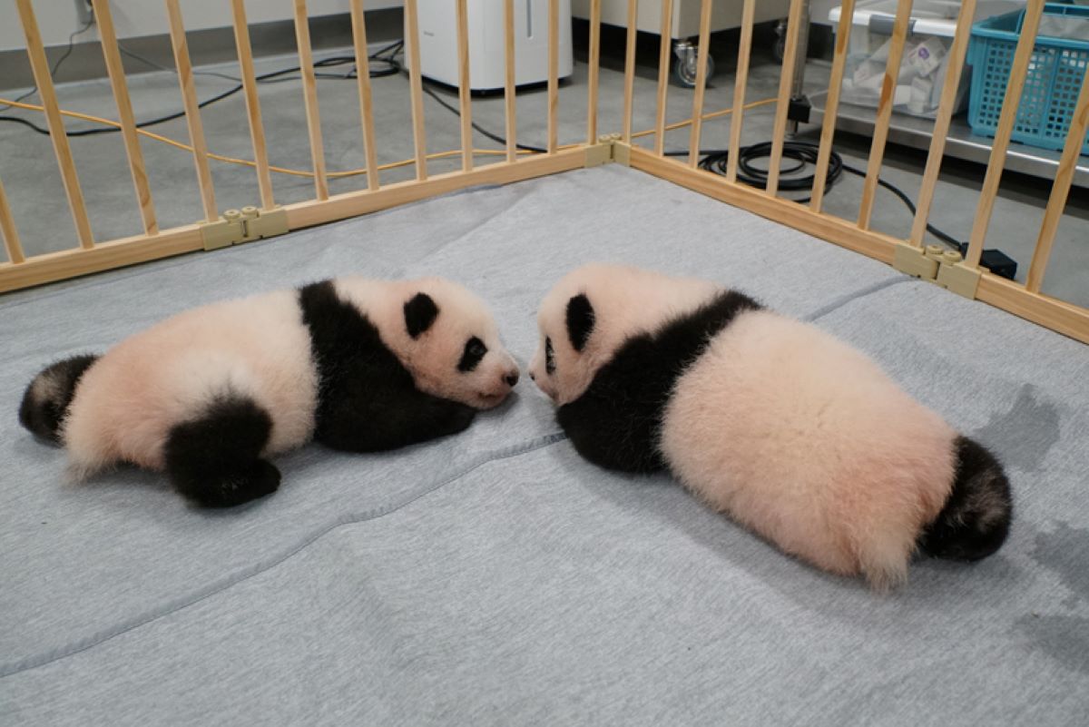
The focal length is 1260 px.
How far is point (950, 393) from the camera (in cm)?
122.7
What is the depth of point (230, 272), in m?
1.509
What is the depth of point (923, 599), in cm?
97.9
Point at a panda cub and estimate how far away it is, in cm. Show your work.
Position in the image: (277, 382)
Edges: (24, 426), (499, 343)
Apparent span = sqrt((499 - 24)**2 + (426 - 343)**2) = 482 px
Actual span ~ 42.0 cm
Depth = focal length * actual span / apparent span = 1260 * 42.0 / 482 = 109.8 cm
